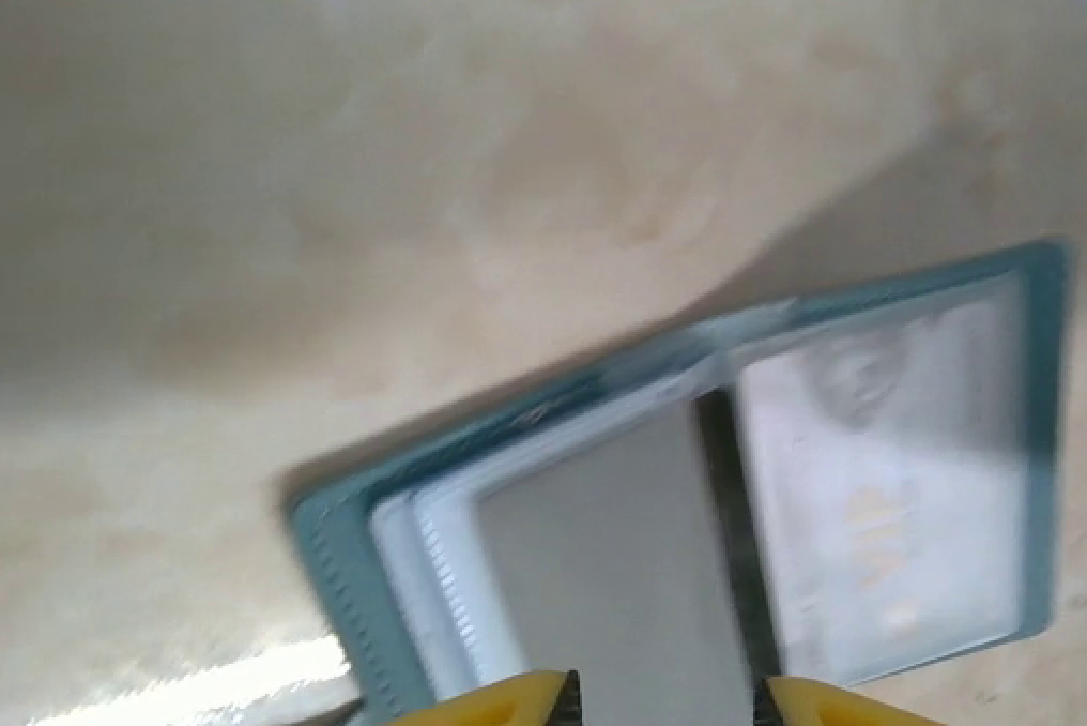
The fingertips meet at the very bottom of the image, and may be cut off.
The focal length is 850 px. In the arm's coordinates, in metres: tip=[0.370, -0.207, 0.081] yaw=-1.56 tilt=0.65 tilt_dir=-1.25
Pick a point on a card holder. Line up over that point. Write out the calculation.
Card holder: pixel (722, 508)
Spot straight below the gripper: (464, 540)
Gap right in the image ≈ 0.053 m
Gap up in the image ≈ -0.006 m (as if seen from straight overhead; perspective puts the point's pixel above the landing spot)
Image right, in the arm's axes = (cos(yaw), sin(yaw)) = (cos(-1.56), sin(-1.56)) = (0.011, -1.000)
Image up, in the arm's axes = (-sin(yaw), cos(yaw)) = (1.000, 0.011)
Move = gap right × image right + gap up × image up = 0.053 × (0.011, -1.000) + (-0.006) × (1.000, 0.011) = (-0.005, -0.053) m
Goal = tip + move = (0.370, -0.207) + (-0.005, -0.053) = (0.365, -0.260) m
Length of the move = √((-0.005)² + (-0.053)²) = 0.053 m
Lined up before the move (within 0.02 m)? 0.053 ≥ 0.02, so no
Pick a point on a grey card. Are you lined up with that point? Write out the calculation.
Grey card: pixel (623, 607)
Spot straight below the gripper: (464, 540)
Gap right in the image ≈ 0.030 m
Gap up in the image ≈ -0.020 m
Image right, in the arm's axes = (cos(yaw), sin(yaw)) = (cos(-1.56), sin(-1.56)) = (0.011, -1.000)
Image up, in the arm's axes = (-sin(yaw), cos(yaw)) = (1.000, 0.011)
Move = gap right × image right + gap up × image up = 0.030 × (0.011, -1.000) + (-0.020) × (1.000, 0.011) = (-0.020, -0.030) m
Goal = tip + move = (0.370, -0.207) + (-0.020, -0.030) = (0.350, -0.237) m
Length of the move = √((-0.020)² + (-0.030)²) = 0.036 m
Lined up (within 0.02 m)? 0.036 ≥ 0.02, so no
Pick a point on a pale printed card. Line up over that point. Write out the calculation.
Pale printed card: pixel (891, 485)
Spot straight below the gripper: (464, 540)
Gap right in the image ≈ 0.092 m
Gap up in the image ≈ -0.006 m (as if seen from straight overhead; perspective puts the point's pixel above the landing spot)
Image right, in the arm's axes = (cos(yaw), sin(yaw)) = (cos(-1.56), sin(-1.56)) = (0.011, -1.000)
Image up, in the arm's axes = (-sin(yaw), cos(yaw)) = (1.000, 0.011)
Move = gap right × image right + gap up × image up = 0.092 × (0.011, -1.000) + (-0.006) × (1.000, 0.011) = (-0.005, -0.092) m
Goal = tip + move = (0.370, -0.207) + (-0.005, -0.092) = (0.365, -0.299) m
Length of the move = √((-0.005)² + (-0.092)²) = 0.092 m
Lined up before the move (within 0.02 m)? 0.092 ≥ 0.02, so no
